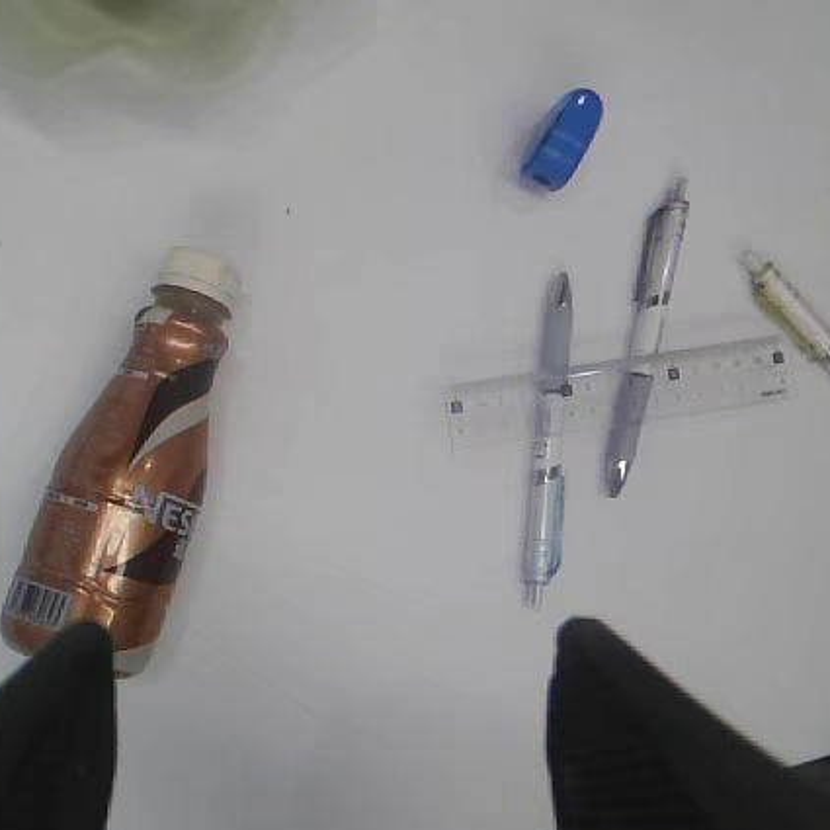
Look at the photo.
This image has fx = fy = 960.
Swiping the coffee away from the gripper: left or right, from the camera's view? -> Left
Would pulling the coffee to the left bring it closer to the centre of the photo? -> No
